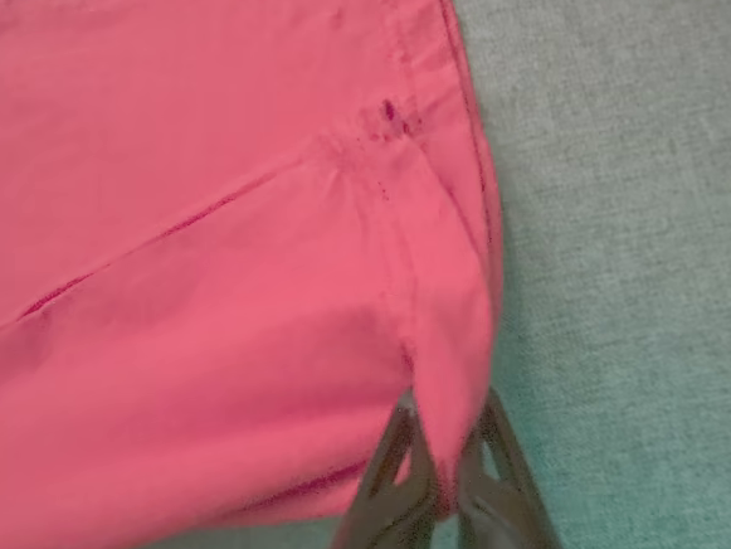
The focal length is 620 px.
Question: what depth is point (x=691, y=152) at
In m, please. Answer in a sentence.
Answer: The camera is separated from point (x=691, y=152) by 0.144 meters.

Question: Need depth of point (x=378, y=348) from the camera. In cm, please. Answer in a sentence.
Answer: Point (x=378, y=348) sits 13.1 centimeters from the camera.

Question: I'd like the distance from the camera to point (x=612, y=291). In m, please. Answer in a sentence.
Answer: The camera is separated from point (x=612, y=291) by 0.137 meters.

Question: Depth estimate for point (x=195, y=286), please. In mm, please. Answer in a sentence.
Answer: The camera is separated from point (x=195, y=286) by 160 millimeters.

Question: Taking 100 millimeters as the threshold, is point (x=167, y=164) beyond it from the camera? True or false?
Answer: true

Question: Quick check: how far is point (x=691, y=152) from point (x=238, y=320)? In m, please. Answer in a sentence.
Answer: The distance of point (x=691, y=152) from point (x=238, y=320) is about 0.114 meters.

